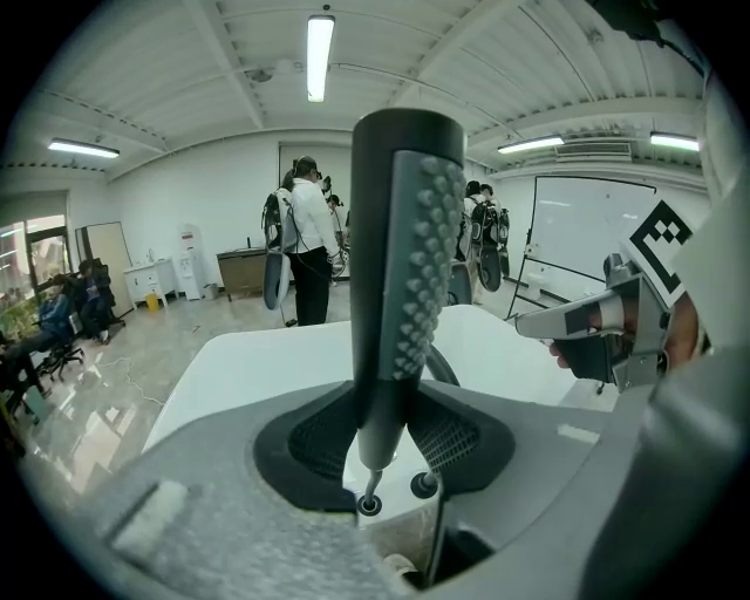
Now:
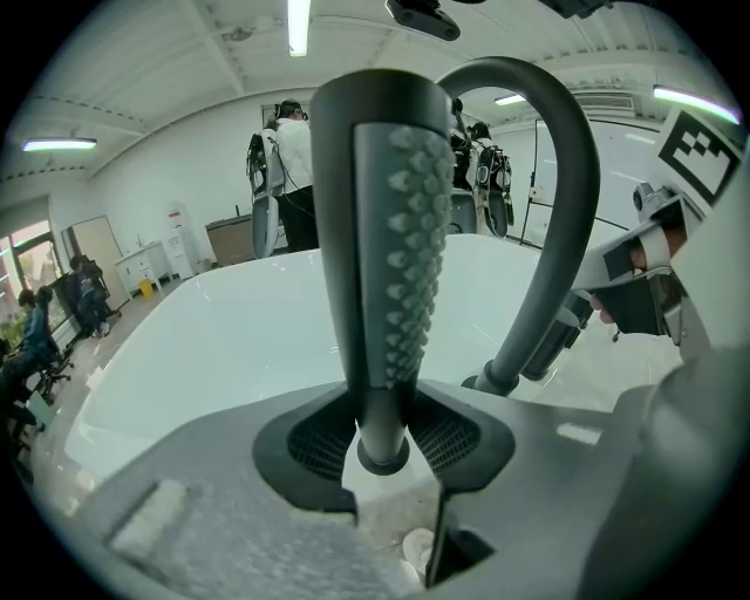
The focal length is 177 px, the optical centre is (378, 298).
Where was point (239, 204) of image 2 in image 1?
[251, 236]
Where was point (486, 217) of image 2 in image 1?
[479, 272]
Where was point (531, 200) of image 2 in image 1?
[526, 257]
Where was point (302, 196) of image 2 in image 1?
[312, 257]
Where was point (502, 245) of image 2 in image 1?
[485, 316]
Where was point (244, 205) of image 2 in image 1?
[255, 238]
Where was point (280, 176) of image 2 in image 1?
[293, 237]
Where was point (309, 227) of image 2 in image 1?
[317, 284]
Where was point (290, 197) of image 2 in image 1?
[301, 256]
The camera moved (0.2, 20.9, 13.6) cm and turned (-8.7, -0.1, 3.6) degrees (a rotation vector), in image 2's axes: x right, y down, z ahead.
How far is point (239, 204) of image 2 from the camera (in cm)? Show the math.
In image 1: (251, 236)
Lens distortion: too large to triangulate
Depth ~ 213.4 cm
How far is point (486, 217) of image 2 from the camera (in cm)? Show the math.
In image 1: (479, 272)
Lens distortion: too large to triangulate
Depth ~ 136.7 cm
